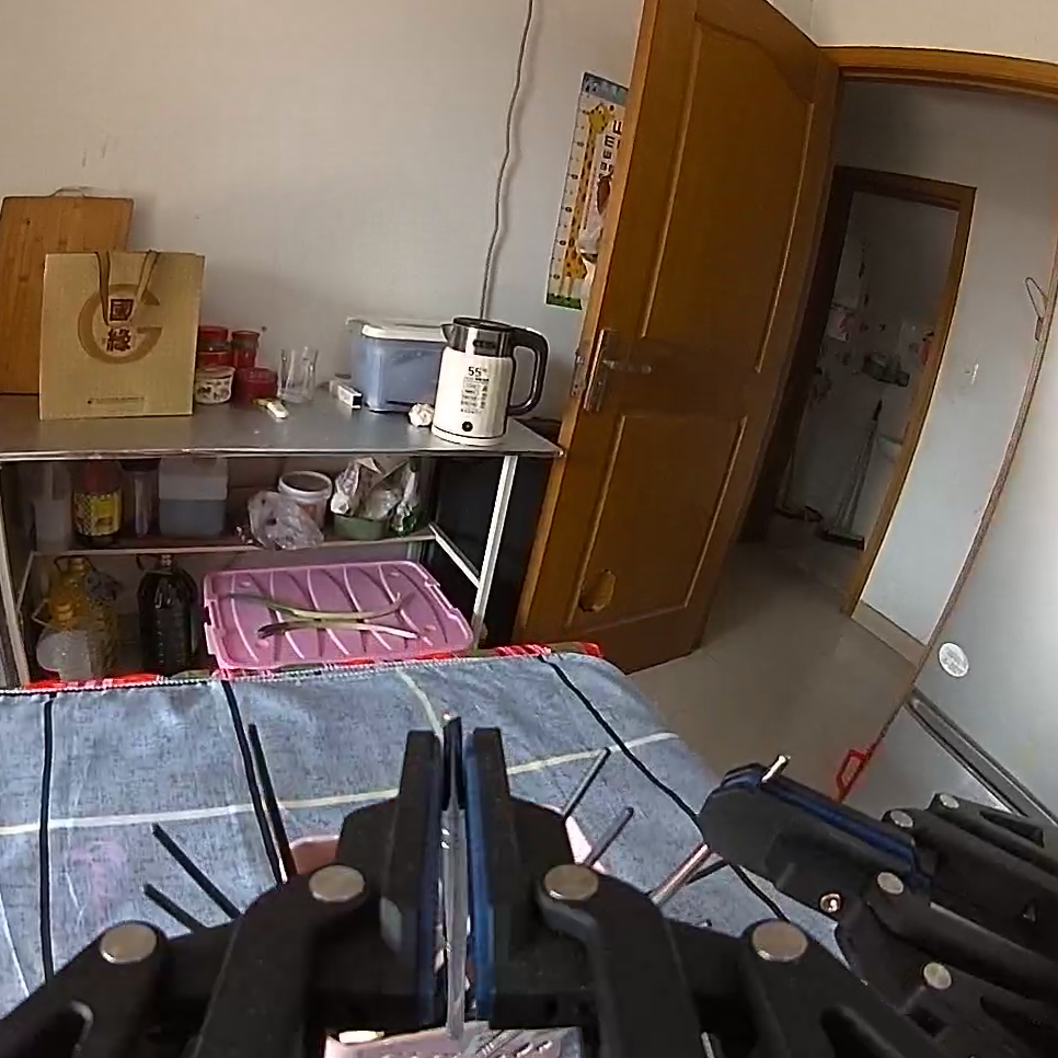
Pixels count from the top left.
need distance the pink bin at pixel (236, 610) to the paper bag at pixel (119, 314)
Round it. Estimated: 64 centimeters.
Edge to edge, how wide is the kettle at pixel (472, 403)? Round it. 21 centimeters
